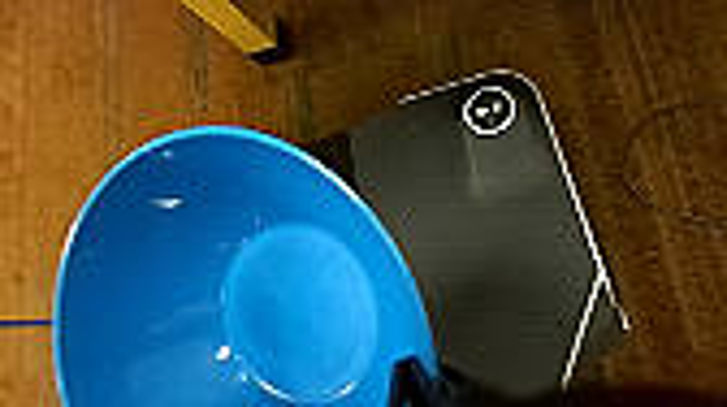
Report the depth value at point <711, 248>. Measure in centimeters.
around 57.7 cm
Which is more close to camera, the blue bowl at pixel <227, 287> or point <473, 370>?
the blue bowl at pixel <227, 287>
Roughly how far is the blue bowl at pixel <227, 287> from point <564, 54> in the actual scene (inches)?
around 27.6 in
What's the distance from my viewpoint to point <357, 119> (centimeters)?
around 80.8 cm
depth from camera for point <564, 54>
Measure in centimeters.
around 67.7 cm
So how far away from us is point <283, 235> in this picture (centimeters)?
around 20.2 cm
